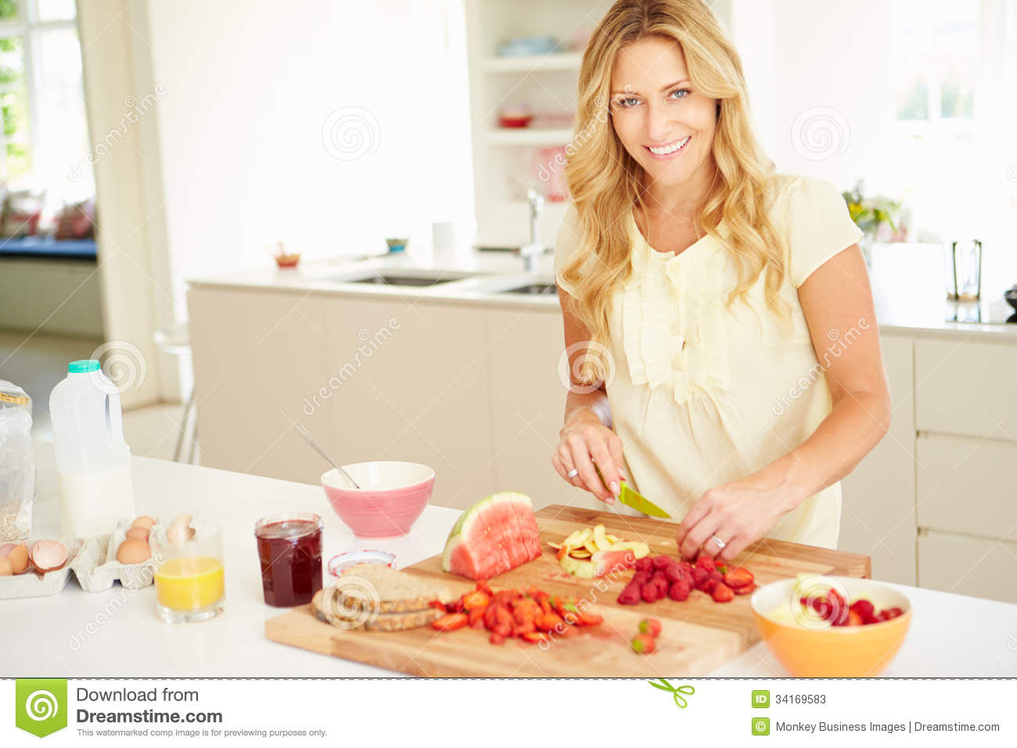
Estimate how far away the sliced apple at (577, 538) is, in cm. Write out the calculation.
Endpoints: (558, 545), (594, 534)
Real size ~ 5.0 cm
Size in pixels = sqrt((594 - 558)**2 + (545 - 534)**2) = 38 px
Focal length ~ 1140 px
Depth = focal length * real size / size in pixels = 1140 * 5.0 / 38 = 150.0 cm
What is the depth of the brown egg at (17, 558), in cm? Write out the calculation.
Endpoints: (20, 542), (20, 574)
Real size ~ 4.4 cm
Size in pixels = 574 - 542 = 32 px
Depth = focal length * real size / size in pixels = 1140 * 4.4 / 32 = 156.8 cm
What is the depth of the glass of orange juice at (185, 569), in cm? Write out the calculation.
Endpoints: (187, 515), (187, 622)
Real size ~ 13.4 cm
Size in pixels = 622 - 515 = 107 px
Depth = focal length * real size / size in pixels = 1140 * 13.4 / 107 = 142.8 cm
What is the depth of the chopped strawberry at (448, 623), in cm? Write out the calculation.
Endpoints: (431, 624), (468, 620)
Real size ~ 4.2 cm
Size in pixels = sqrt((468 - 431)**2 + (624 - 620)**2) = 37 px
Depth = focal length * real size / size in pixels = 1140 * 4.2 / 37 = 129.4 cm
